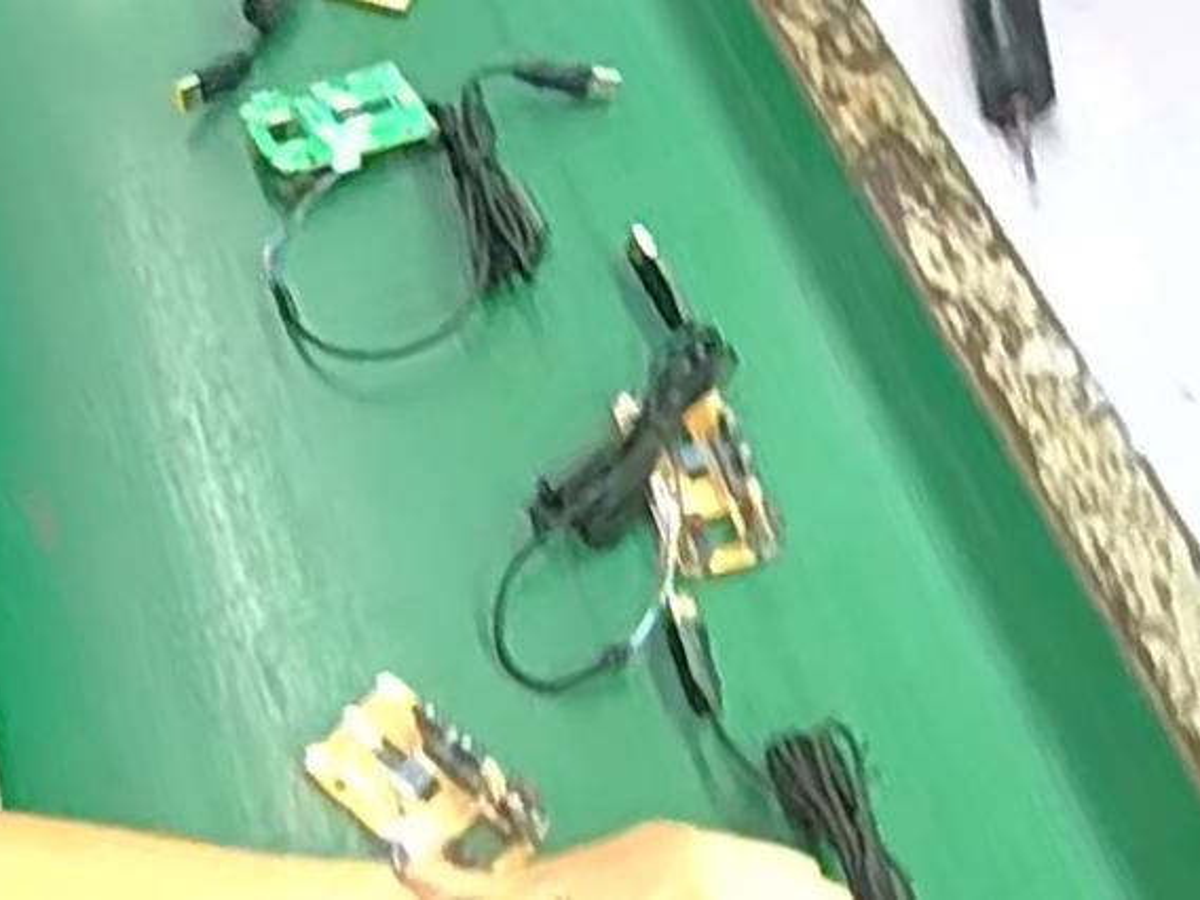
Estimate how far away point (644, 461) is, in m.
0.56
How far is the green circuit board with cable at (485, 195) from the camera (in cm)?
63.4
